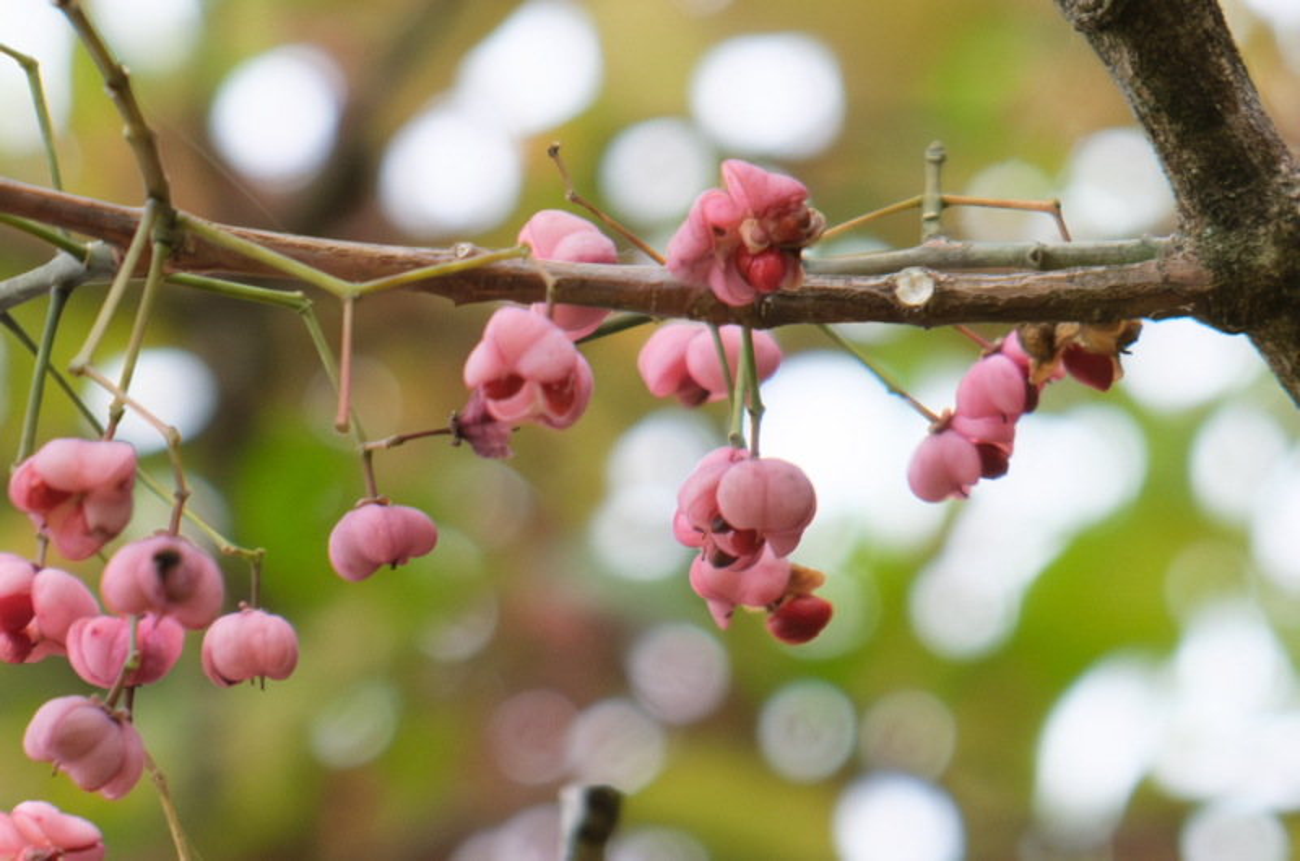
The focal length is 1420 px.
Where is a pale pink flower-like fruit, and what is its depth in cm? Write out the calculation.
Pixel: (745, 234)
Opposite edges: (678, 280), (806, 192)
Size in the image = √((806 − 678)² + (280 − 192)²) = 155 px
Actual size ≈ 1.3 cm
Depth = focal length × actual size ÷ size in the image = 1420 × 1.3 ÷ 155 = 11.9 cm
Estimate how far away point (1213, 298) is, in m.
0.129
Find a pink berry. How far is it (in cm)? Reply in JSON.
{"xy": [528, 371], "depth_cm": 11.1}
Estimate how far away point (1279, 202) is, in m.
0.129
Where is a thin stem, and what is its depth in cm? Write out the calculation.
Pixel: (140, 325)
Opposite edges: (111, 428), (163, 242)
Size in the image = √((163 − 111)² + (428 − 242)²) = 193 px
Actual size ≈ 1.4 cm
Depth = focal length × actual size ÷ size in the image = 1420 × 1.4 ÷ 193 = 10.3 cm
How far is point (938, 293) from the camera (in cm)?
12.3
